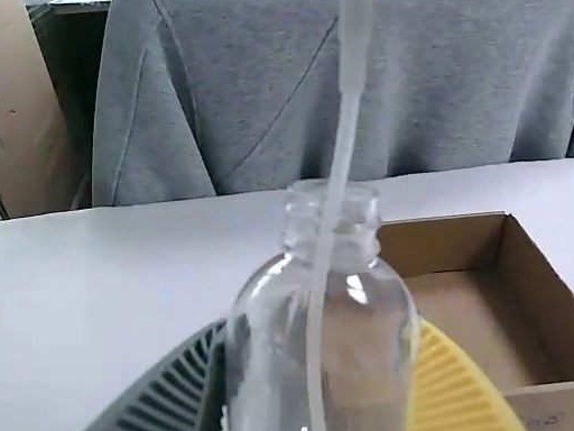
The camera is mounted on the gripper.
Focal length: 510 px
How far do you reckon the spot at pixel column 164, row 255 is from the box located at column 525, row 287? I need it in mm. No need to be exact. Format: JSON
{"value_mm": 311}
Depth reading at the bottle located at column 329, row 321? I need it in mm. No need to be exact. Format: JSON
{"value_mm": 101}
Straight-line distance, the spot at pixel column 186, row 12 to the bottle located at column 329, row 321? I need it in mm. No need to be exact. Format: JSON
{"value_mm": 455}
